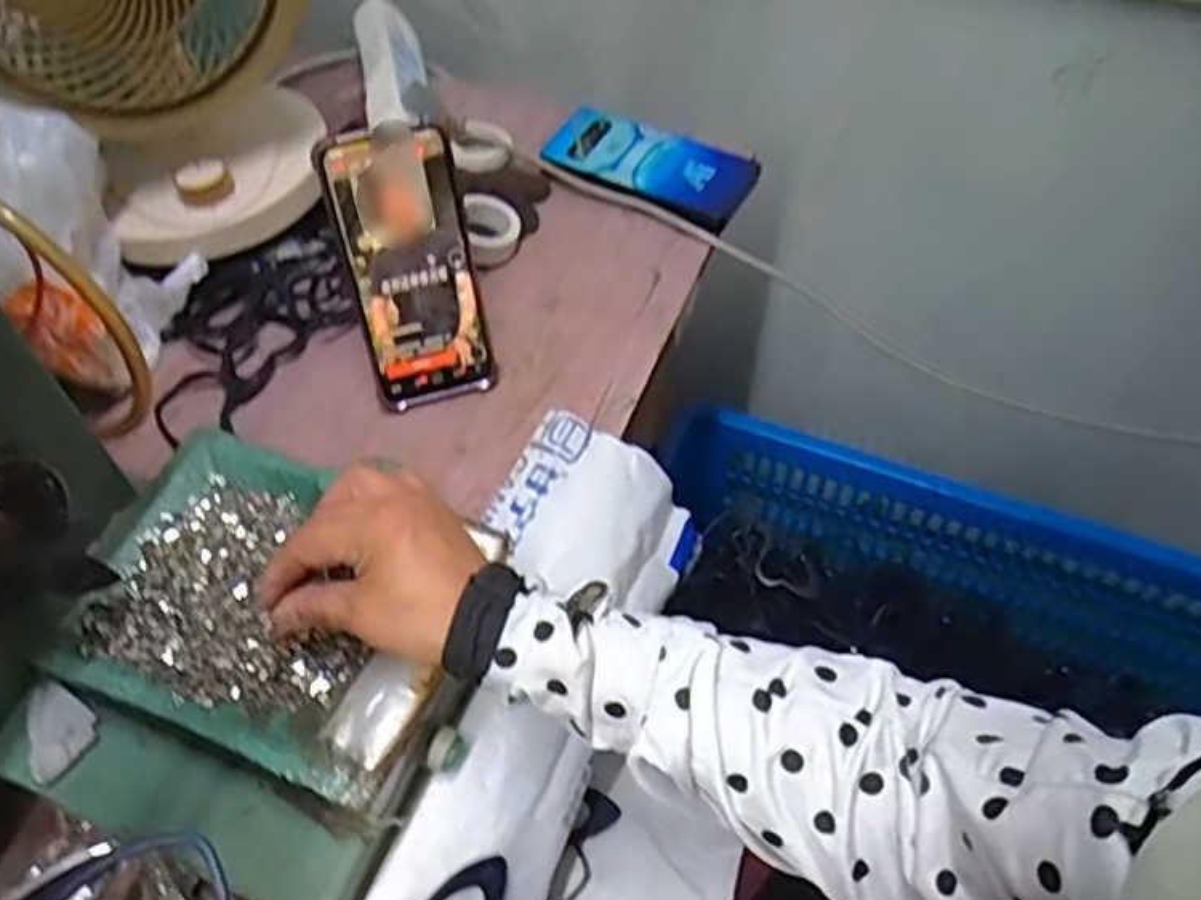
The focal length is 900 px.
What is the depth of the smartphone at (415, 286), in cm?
54.5
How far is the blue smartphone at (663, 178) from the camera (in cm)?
69.0
